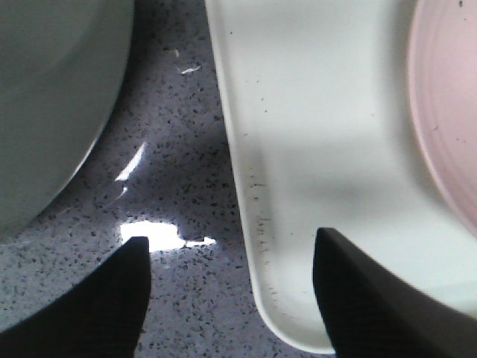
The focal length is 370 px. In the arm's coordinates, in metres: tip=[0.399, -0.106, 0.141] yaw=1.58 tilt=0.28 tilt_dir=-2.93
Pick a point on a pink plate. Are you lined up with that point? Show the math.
Pink plate: pixel (443, 45)
Going straight down, the gripper lands at: (233, 210)
Offset right in the picture ≈ 0.097 m
Offset up in the picture ≈ 0.080 m
Picture right, in the arm's axes = (cos(yaw), sin(yaw)) = (cos(1.58), sin(1.58)) = (-0.009, 1.000)
Picture up, in the arm's axes = (-sin(yaw), cos(yaw)) = (-1.000, -0.009)
Move = offset right × picture right + offset up × picture up = 0.097 × (-0.009, 1.000) + 0.080 × (-1.000, -0.009) = (-0.081, 0.096) m
New position = tip + move = (0.399, -0.106) + (-0.081, 0.096) = (0.318, -0.010) m
Distance to move = √((-0.081)² + 0.096²) = 0.126 m
Lined up (within 0.02 m)? 0.126 ≥ 0.02, so no
